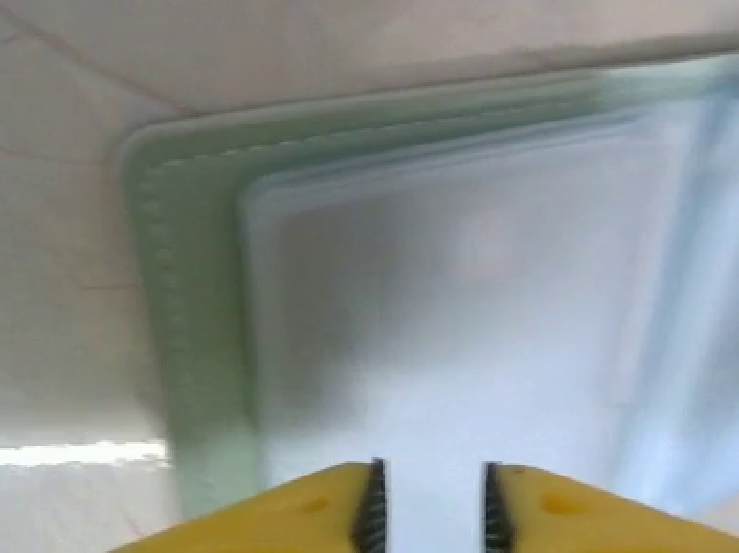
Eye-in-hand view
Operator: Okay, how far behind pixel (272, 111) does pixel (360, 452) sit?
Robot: Roughly 34 mm.
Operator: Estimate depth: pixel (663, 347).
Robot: Roughly 125 mm.
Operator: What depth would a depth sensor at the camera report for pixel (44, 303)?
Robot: Roughly 86 mm.
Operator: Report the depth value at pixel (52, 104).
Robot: Roughly 73 mm.
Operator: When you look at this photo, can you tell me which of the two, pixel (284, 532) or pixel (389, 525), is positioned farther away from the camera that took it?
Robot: Pixel (389, 525).
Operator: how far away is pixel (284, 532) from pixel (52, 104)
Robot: Roughly 46 mm.
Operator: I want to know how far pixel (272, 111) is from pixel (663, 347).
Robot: Roughly 80 mm.
